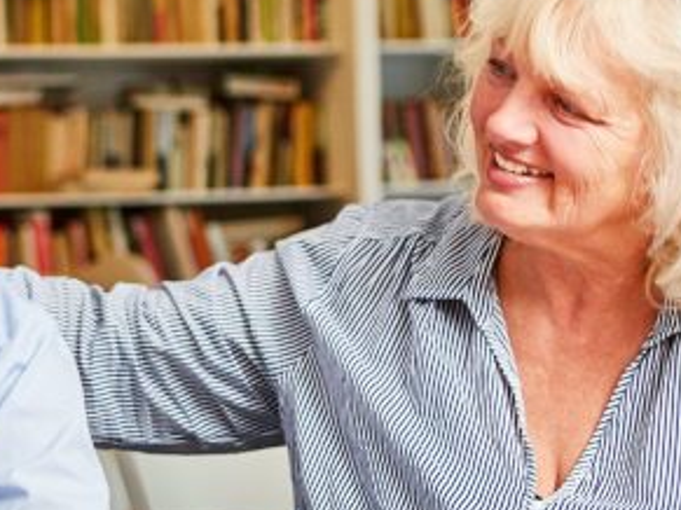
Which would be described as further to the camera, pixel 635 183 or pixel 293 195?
pixel 293 195

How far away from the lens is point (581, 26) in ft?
7.32

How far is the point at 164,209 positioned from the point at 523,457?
13.8 feet

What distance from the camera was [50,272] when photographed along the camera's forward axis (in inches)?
238

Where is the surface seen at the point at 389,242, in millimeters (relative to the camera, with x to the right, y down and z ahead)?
(48, -13, 2359)

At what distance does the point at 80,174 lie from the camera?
243 inches

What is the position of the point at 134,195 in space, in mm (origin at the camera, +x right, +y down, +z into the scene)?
(-541, -157, 6192)

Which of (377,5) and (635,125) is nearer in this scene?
(635,125)

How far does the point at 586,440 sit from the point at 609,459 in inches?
1.2

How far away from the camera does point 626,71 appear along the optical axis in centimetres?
223

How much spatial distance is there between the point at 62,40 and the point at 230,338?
3927mm

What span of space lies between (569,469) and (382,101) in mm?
4408

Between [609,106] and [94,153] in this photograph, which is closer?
[609,106]

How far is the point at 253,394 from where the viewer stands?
234cm

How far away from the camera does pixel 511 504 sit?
7.09 feet

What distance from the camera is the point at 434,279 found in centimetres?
228

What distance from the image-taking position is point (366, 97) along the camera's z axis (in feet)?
20.5

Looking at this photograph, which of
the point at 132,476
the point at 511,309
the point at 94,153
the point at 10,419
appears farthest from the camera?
the point at 94,153

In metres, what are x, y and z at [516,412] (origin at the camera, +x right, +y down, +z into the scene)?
(0.16, 0.15, 2.20)

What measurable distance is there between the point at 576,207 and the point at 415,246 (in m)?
0.20

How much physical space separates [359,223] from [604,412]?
1.18ft

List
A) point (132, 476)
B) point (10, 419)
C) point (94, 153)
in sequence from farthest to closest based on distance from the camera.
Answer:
point (94, 153), point (132, 476), point (10, 419)

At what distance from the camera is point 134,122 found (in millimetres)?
6298
